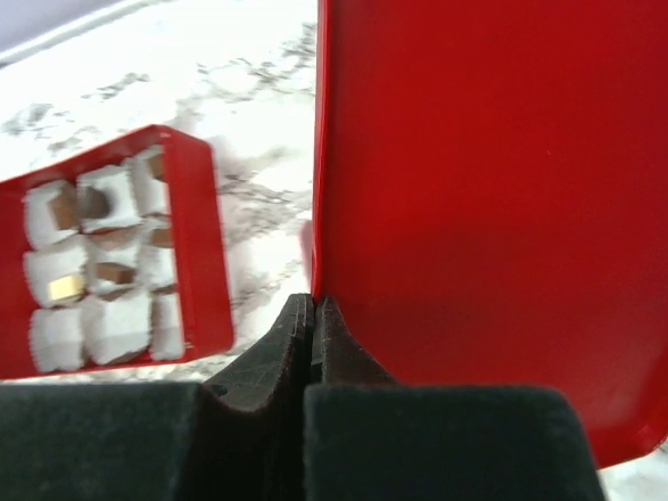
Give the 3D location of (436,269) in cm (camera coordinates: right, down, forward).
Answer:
(3.5, 0.6, 15.2)

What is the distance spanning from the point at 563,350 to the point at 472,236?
6.9cm

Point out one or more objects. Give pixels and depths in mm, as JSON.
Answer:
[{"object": "red lid", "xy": [488, 175], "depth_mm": 140}]

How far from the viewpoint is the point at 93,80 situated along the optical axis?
0.485 meters

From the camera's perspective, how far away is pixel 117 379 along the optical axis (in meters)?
0.455

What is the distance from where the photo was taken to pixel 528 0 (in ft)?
0.403

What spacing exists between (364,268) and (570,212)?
0.072 m

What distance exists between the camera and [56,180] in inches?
18.05

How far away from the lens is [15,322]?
1.505 feet

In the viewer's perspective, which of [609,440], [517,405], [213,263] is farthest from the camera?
[213,263]

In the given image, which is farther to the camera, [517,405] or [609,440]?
[609,440]

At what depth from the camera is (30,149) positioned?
522mm

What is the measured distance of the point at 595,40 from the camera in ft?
0.422

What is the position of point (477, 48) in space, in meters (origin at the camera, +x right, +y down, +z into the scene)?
(0.041, -0.057, 0.125)

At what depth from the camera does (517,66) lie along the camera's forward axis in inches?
5.08

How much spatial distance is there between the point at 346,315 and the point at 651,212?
112 mm

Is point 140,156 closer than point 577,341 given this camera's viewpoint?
No

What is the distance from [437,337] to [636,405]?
0.119m
